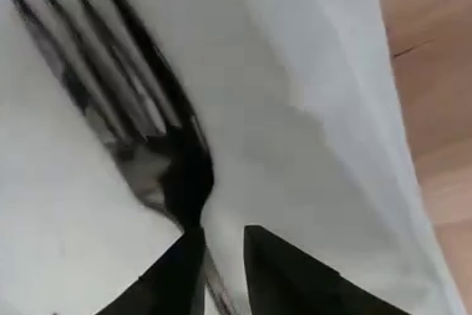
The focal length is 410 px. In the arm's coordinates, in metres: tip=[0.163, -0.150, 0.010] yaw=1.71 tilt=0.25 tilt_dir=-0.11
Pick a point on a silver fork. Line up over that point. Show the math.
Silver fork: pixel (128, 96)
Going straight down, the gripper lands at: (224, 208)
Offset right in the picture ≈ -0.028 m
Offset up in the picture ≈ 0.034 m
Picture right, in the arm's axes = (cos(yaw), sin(yaw)) = (cos(1.71), sin(1.71)) = (-0.139, 0.990)
Picture up, in the arm's axes = (-sin(yaw), cos(yaw)) = (-0.990, -0.139)
Move = offset right × picture right + offset up × picture up = -0.028 × (-0.139, 0.990) + 0.034 × (-0.990, -0.139) = (-0.030, -0.032) m
Target = tip + move = (0.163, -0.150) + (-0.030, -0.032) = (0.133, -0.182) m
Length of the move = √((-0.030)² + (-0.032)²) = 0.044 m
Lined up before the move (within 0.02 m)? 0.044 ≥ 0.02, so no
